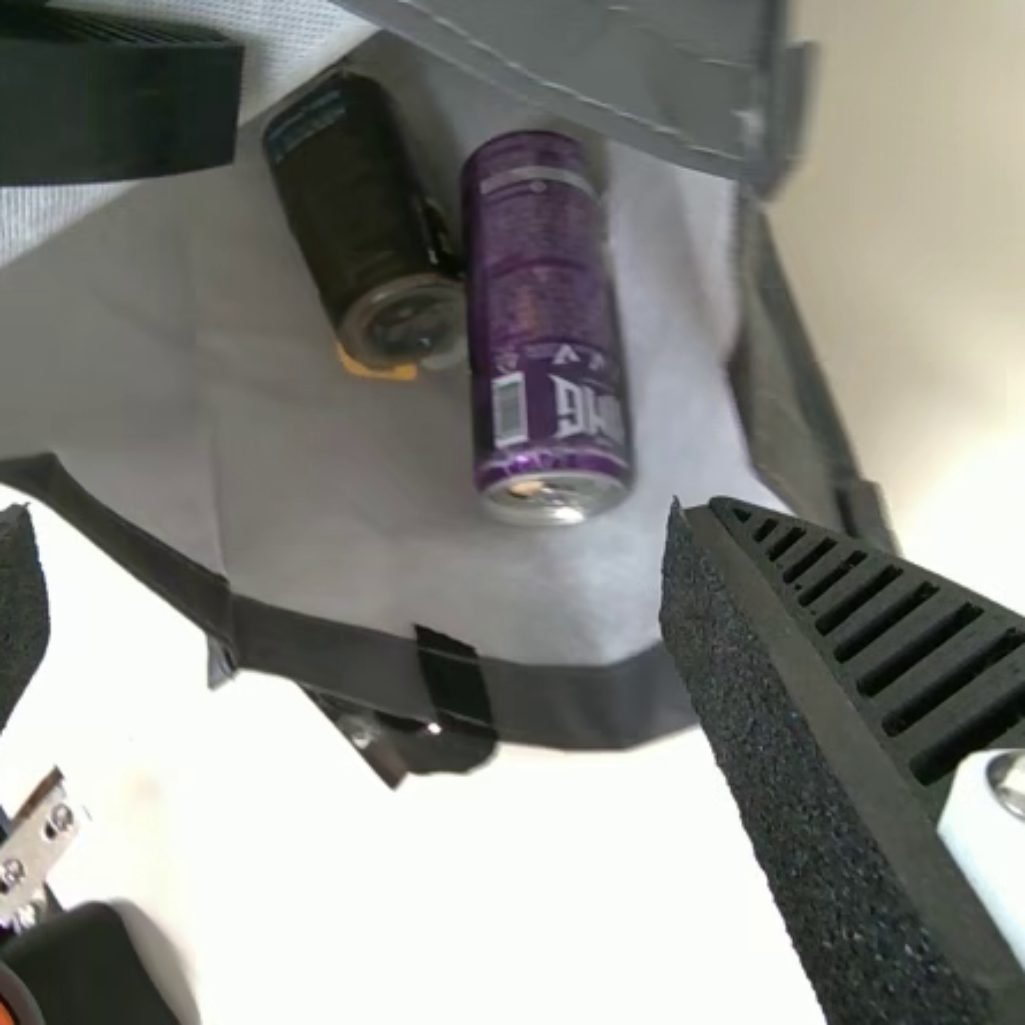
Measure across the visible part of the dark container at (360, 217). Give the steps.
Physical size: about 5.8 cm
Edges: (301, 253), (425, 202)
Size in the image = sqrt((425 - 301)^2 + (253 - 202)^2) = 134 px
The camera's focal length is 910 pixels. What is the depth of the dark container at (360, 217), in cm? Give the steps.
Distance from the camera = focal length * physical size / size in the image = 910 * 5.8 / 134 = 39.4 cm
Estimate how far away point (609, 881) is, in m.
0.329
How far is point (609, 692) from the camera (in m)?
0.328
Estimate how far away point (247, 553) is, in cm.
28.1
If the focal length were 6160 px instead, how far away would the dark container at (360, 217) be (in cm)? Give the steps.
Distance from the camera = focal length * physical size / size in the image = 6160 * 5.8 / 134 = 266.6 cm
